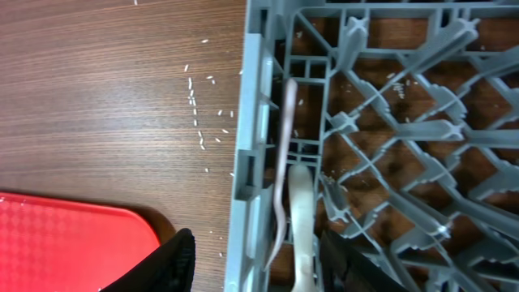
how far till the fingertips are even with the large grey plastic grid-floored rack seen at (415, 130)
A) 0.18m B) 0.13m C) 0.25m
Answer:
B
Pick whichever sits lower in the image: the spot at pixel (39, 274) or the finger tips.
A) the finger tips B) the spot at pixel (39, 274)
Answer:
B
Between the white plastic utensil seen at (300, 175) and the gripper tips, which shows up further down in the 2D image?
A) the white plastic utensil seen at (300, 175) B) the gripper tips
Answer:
B
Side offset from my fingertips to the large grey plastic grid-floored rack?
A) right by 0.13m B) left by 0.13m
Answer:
A
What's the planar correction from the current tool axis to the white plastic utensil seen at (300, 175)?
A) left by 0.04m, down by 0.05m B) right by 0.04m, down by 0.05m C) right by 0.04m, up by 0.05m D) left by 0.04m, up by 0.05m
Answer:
B
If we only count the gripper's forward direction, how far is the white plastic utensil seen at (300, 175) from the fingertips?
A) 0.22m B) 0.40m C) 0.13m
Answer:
C
